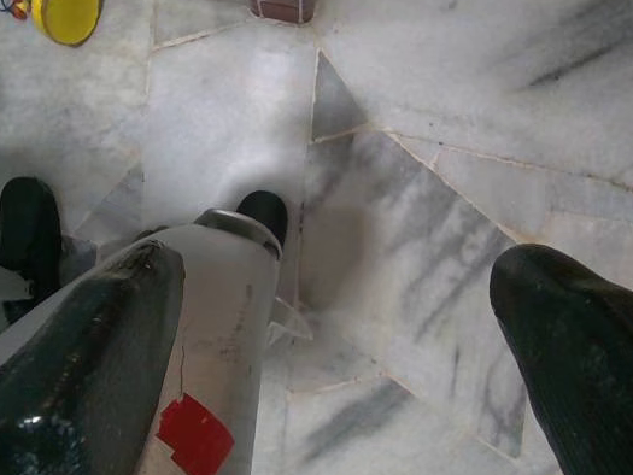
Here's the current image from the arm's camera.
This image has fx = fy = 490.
the spot at (88, 239) depth (from camera) = 24 in
camera depth of the spot at (39, 159) = 24 in
closest between the spot at (151, 351) and the spot at (464, 309) = the spot at (151, 351)
measured depth of the spot at (595, 103) = 24 in
